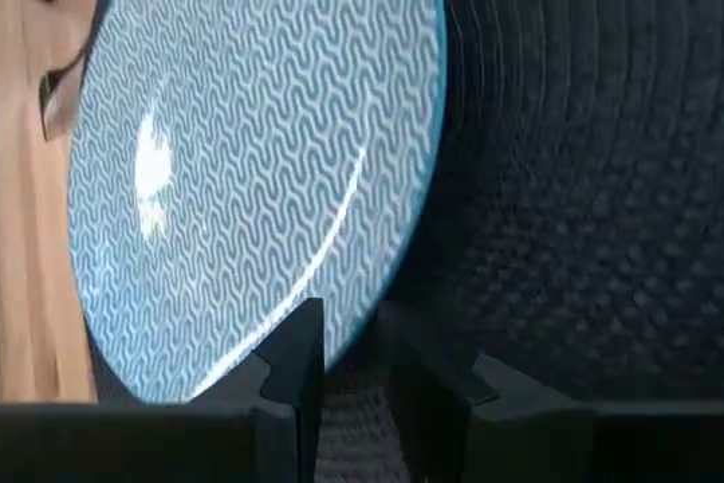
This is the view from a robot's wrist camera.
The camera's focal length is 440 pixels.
Q: Need the left-right offset of the plate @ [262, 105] wrt the fingertips. (in centimeters) Tell me briefly.
A: For the plate: 3.1 cm left.
Q: Quick check: fingertips to the plate, along the approach axis, how far in centimeters? Tell me briefly.
A: It's 7.1 cm.
Q: wrist camera: gripper needs up or down to point at the plate? Tell me briefly.
A: Up, in its own frame.
